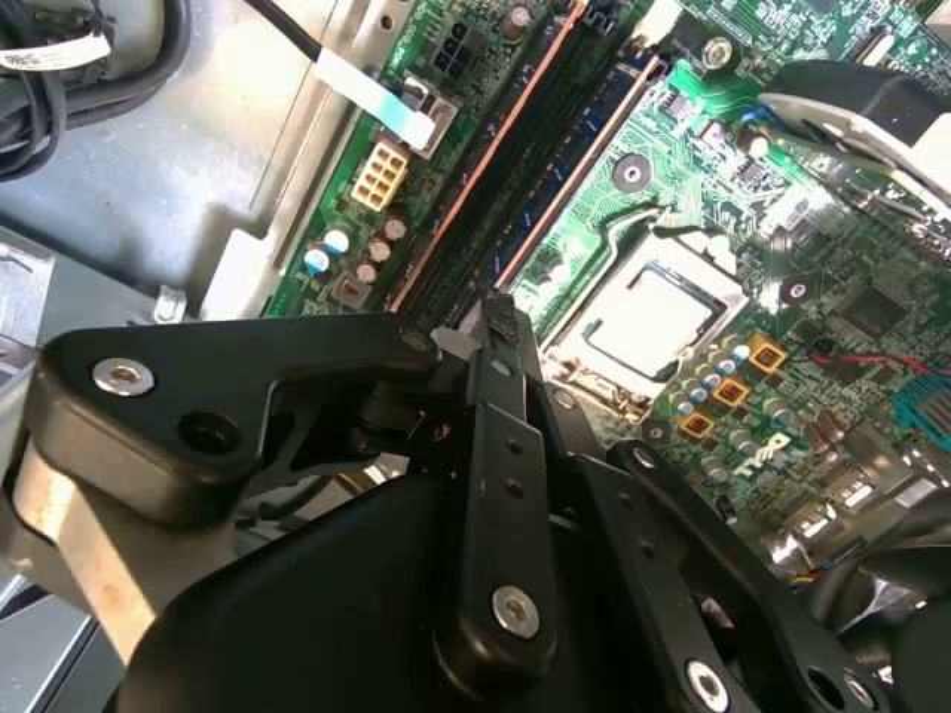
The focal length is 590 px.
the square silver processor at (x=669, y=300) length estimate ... 64 mm.
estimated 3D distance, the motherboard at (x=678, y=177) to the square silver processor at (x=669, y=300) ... 41 mm.
